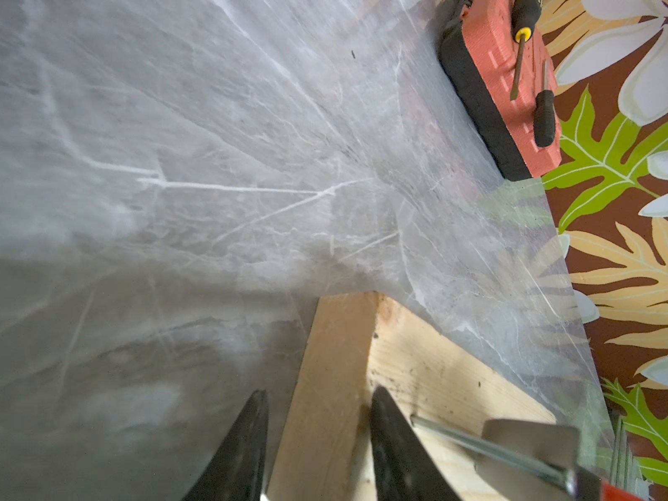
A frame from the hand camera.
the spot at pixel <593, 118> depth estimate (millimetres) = 519
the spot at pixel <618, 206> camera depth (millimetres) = 515
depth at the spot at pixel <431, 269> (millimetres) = 220
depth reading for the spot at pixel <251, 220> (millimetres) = 126
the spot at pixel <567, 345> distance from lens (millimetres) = 424
